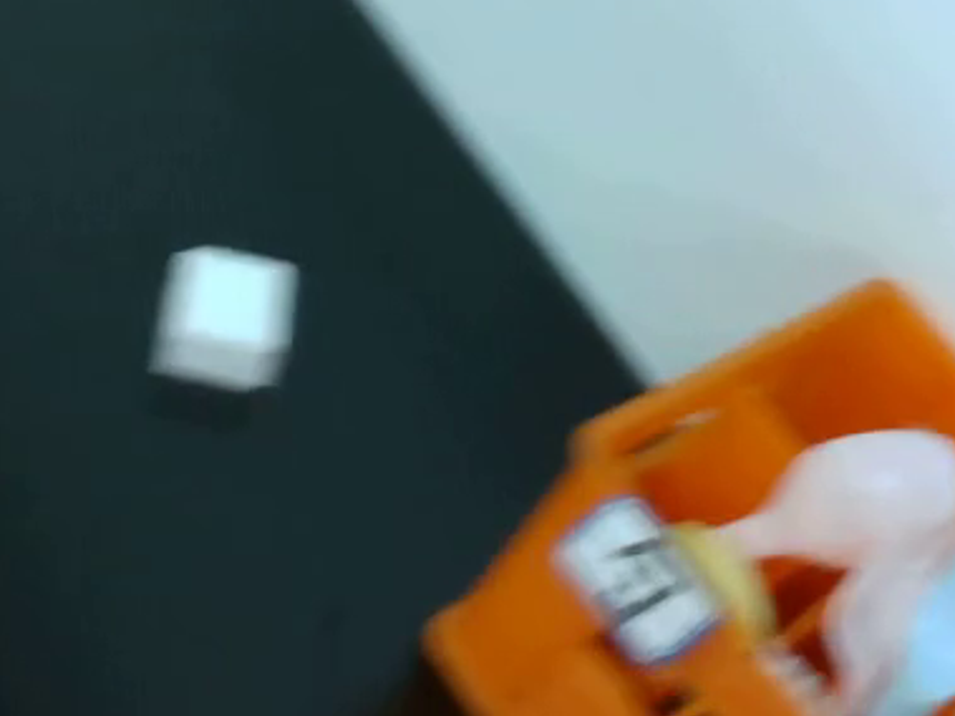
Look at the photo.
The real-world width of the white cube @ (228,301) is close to 4.2 centimeters.
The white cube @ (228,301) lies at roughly 50.2 centimeters from the camera.
